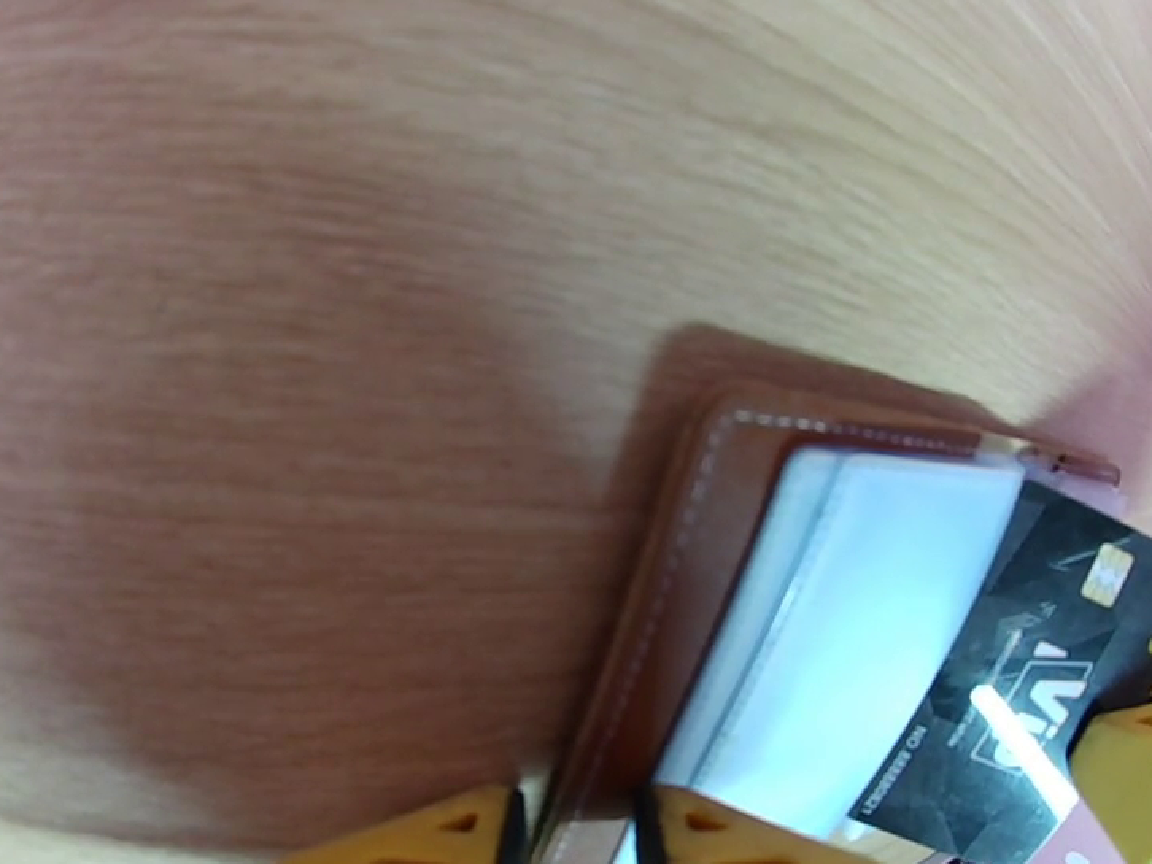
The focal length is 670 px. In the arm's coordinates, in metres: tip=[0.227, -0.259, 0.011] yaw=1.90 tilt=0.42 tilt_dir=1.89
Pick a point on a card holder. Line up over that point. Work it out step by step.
Card holder: at (728, 464)
Spot straight below the gripper: (584, 808)
Offset right in the image ~ 0.016 m
Offset up in the image ~ 0.054 m
Image right, in the arm's axes = (cos(yaw), sin(yaw)) = (cos(1.90), sin(1.90)) = (-0.323, 0.946)
Image up, in the arm's axes = (-sin(yaw), cos(yaw)) = (-0.946, -0.323)
Move = offset right * image right + offset up * image up = 0.016 * (-0.323, 0.946) + 0.054 * (-0.946, -0.323) = (-0.056, -0.002) m
Target = tip + move = (0.227, -0.259) + (-0.056, -0.002) = (0.171, -0.261) m
Distance to move = sqrt((-0.056)**2 + (-0.002)**2) = 0.056 m
Lined up before moving (within 0.02 m)? 0.056 >= 0.02, so no
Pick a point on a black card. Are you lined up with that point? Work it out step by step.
Black card: at (1068, 632)
Spot straight below the gripper: (584, 808)
Offset right in the image ~ 0.093 m
Offset up in the image ~ 0.014 m
Image right, in the arm's axes = (cos(yaw), sin(yaw)) = (cos(1.90), sin(1.90)) = (-0.323, 0.946)
Image up, in the arm's axes = (-sin(yaw), cos(yaw)) = (-0.946, -0.323)
Move = offset right * image right + offset up * image up = 0.093 * (-0.323, 0.946) + 0.014 * (-0.946, -0.323) = (-0.043, 0.083) m
Target = tip + move = (0.227, -0.259) + (-0.043, 0.083) = (0.184, -0.176) m
Distance to move = sqrt((-0.043)**2 + 0.083**2) = 0.093 m
Lined up (within 0.02 m)? 0.093 >= 0.02, so no
